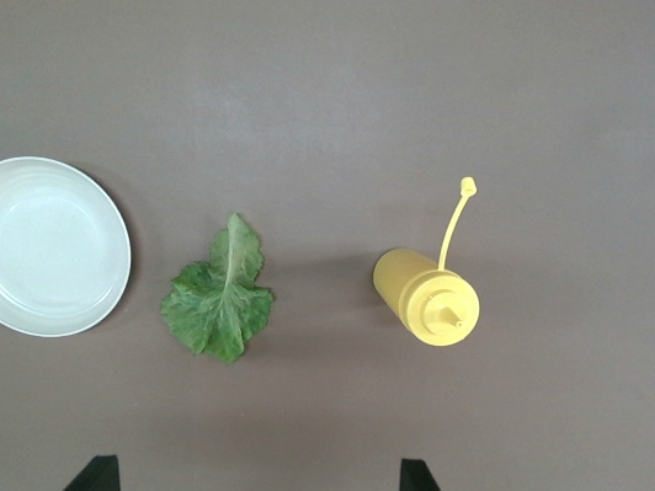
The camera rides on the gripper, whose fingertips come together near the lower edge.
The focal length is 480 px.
Query: How much space is there between your fingertips and the green lettuce leaf at pixel [214, 308] (cm)?
Result: 39.8 cm
Query: Is the yellow plastic squeeze bottle at pixel [436, 304] to your left, gripper-wise? Yes or no?
Result: no
Query: How far forward of the tool tip is the yellow plastic squeeze bottle at pixel [436, 304], along the tool axis (cm)?
Result: 22.7 cm
Query: Work out whether, in its camera frame, the gripper shifts up or down to point straight at the yellow plastic squeeze bottle at pixel [436, 304].
Result: up
